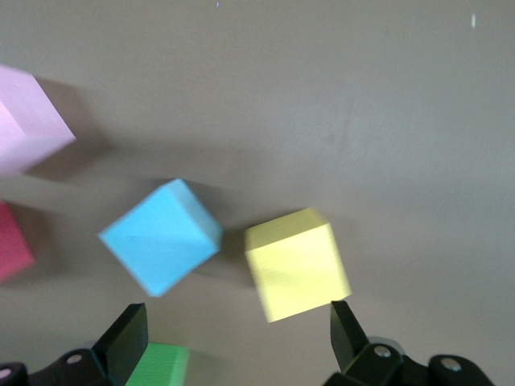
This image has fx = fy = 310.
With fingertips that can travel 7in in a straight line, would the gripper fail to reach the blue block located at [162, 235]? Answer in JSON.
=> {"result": false}
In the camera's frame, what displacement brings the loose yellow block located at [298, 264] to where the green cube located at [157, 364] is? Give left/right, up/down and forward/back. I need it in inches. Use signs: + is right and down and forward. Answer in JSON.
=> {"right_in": -4.7, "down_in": 3.9, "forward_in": 1.8}
